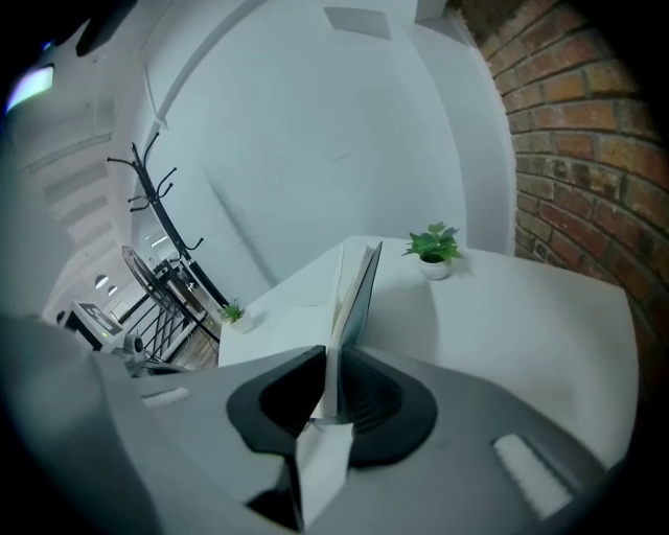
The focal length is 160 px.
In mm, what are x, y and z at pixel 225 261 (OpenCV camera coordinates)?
(-883, -28, 1154)

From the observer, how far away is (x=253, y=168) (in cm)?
69.0

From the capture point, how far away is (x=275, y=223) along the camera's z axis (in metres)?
0.835

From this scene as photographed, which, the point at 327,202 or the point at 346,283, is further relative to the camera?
the point at 327,202

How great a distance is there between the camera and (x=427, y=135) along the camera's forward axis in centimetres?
42.8

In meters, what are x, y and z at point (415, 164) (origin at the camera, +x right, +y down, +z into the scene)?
(0.314, -0.383, 0.502)

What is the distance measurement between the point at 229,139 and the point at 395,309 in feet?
3.488

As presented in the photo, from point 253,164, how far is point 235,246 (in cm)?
58.7

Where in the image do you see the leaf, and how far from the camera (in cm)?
[435,243], 24.1 cm

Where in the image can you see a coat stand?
(157,199)

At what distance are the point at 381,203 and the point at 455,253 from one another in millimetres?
478

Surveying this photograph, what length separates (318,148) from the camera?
578 millimetres

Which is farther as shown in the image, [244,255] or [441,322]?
[244,255]

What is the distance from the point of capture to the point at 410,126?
0.434 metres

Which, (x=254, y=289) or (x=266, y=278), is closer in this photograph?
(x=266, y=278)

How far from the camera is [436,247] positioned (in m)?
0.238

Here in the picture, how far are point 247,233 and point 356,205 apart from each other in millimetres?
709

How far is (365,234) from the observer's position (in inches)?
28.37

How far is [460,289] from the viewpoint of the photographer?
0.229m
